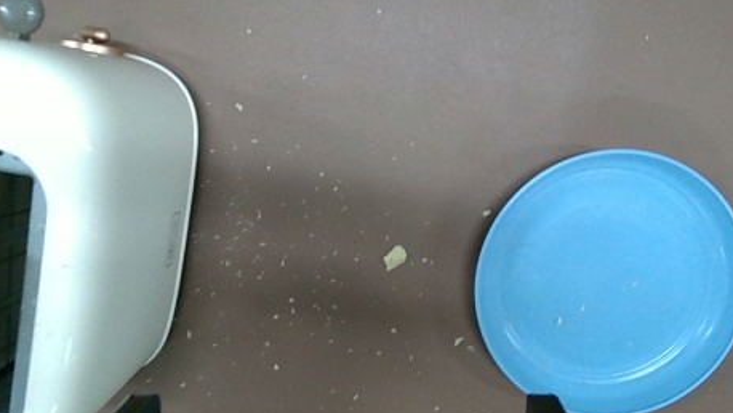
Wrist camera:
If this photo were flipped horizontally, which side would the white toaster be on, right or left?
A. left
B. right
Answer:
B
For someone behind the camera facing the same way, is the white toaster on their right-hand side?
A. no
B. yes
Answer:
A
